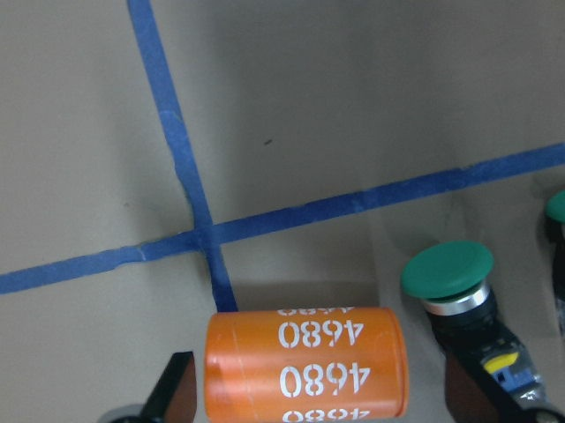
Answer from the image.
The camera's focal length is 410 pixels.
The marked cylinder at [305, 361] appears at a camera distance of 16 cm.
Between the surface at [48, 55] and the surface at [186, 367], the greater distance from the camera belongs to the surface at [48, 55].
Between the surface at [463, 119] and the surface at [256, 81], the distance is 9 cm.
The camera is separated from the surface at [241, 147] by 18 cm.
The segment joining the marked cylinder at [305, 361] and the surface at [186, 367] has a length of 5 cm.
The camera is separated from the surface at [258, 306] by 20 cm.
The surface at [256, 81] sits 18 cm from the camera.
